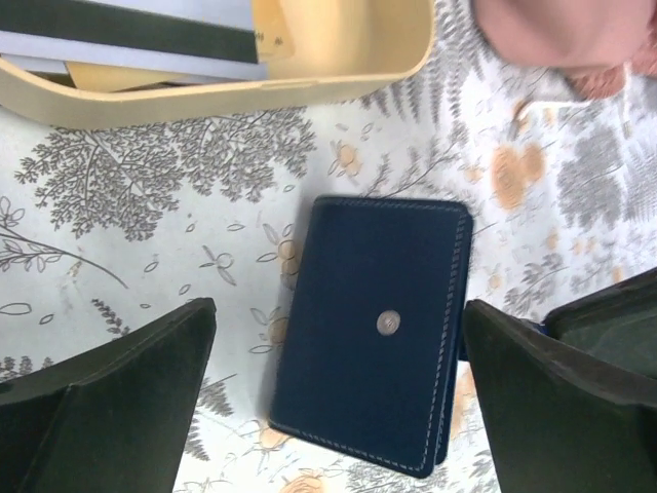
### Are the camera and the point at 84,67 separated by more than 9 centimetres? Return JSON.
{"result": true}

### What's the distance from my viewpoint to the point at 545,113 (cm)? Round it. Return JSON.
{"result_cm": 36}

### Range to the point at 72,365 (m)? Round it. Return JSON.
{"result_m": 0.09}

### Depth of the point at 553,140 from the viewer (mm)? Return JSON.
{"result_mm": 364}

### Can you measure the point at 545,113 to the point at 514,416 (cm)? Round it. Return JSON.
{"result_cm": 33}

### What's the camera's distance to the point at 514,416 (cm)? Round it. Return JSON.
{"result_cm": 10}

